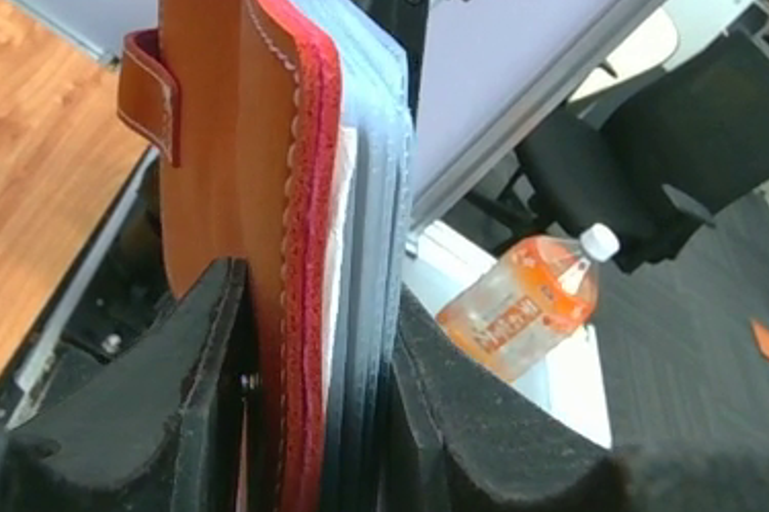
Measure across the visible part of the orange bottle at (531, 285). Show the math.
Physical size ~ 9.3 cm
Opposite edges: (504, 254), (572, 331)
Size in the image = sqrt((572 - 504)**2 + (331 - 254)**2) = 103 px
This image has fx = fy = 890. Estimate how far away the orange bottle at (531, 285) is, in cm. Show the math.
Distance = focal length * physical size / size in the image = 890 * 9.3 / 103 = 80.4 cm
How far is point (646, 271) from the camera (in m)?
3.49
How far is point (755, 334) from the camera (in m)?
3.74
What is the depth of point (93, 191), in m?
0.75
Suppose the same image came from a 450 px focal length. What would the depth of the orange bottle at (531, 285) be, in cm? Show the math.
Distance = focal length * physical size / size in the image = 450 * 9.3 / 103 = 40.6 cm
